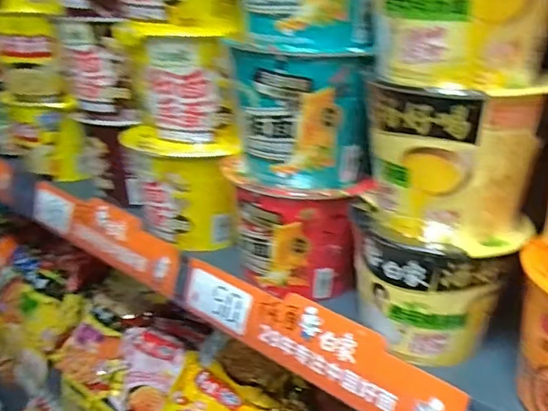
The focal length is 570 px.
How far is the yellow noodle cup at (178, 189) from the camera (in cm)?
59.7
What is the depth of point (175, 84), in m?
0.509
